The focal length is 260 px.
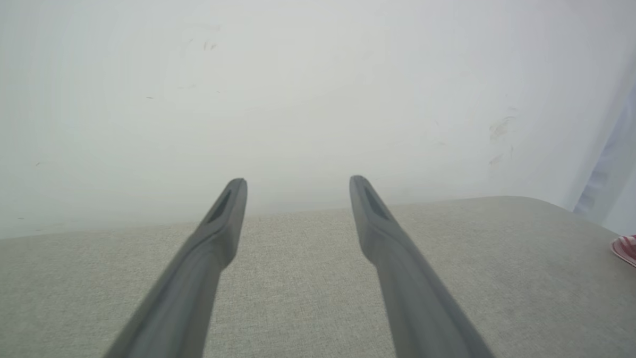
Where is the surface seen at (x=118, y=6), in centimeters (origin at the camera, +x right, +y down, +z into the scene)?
(-31.8, -27.6, 38.0)

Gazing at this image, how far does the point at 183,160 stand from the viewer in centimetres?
50.6

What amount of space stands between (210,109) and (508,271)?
1.735 ft

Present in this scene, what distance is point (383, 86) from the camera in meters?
0.563

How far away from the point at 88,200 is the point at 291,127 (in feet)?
1.394

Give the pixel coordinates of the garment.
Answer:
(635,248)

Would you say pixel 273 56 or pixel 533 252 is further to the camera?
pixel 273 56

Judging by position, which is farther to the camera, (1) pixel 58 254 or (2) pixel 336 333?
(1) pixel 58 254

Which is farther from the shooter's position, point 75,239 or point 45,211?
point 45,211

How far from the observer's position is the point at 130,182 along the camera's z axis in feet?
1.626

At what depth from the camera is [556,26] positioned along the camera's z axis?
0.621 meters

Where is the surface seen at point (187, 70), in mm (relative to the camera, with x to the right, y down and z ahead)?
(-232, -194, 446)

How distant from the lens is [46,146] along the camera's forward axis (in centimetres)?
43.1

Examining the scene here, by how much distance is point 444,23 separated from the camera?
21.31 inches

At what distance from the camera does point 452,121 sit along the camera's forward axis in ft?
2.138

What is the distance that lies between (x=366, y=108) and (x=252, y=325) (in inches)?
18.53

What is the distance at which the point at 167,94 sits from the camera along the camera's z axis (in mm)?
453

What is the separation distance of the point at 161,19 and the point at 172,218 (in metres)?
0.379
